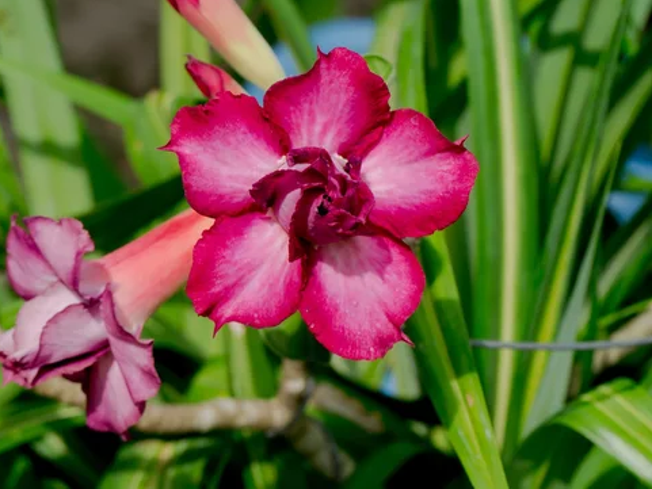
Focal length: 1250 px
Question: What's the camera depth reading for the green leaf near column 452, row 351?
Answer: Somewhere near 35.3 cm.

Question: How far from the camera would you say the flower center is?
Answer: I'd say 28.2 cm.

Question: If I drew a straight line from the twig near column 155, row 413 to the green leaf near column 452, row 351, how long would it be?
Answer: That's roughly 9.0 cm.

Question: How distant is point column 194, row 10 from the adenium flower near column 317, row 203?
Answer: Straight line: 7.9 cm.

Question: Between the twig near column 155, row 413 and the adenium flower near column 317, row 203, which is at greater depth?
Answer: The twig.

